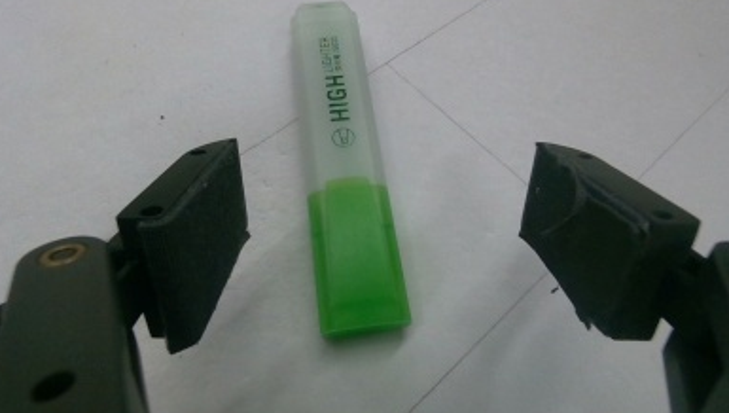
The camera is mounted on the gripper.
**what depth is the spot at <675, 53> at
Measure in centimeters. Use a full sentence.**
The z-distance from the camera to the spot at <675, 53> is 16.5 centimeters.

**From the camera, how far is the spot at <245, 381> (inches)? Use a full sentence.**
The distance from the camera to the spot at <245, 381> is 4.3 inches.

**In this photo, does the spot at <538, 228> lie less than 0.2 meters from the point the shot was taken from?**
Yes

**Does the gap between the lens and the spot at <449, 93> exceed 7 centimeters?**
Yes

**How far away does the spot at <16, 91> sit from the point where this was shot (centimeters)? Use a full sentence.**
The range from the camera to the spot at <16, 91> is 14.6 centimeters.

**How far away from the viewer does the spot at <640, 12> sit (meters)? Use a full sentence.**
In camera coordinates, the spot at <640, 12> has a depth of 0.175 meters.

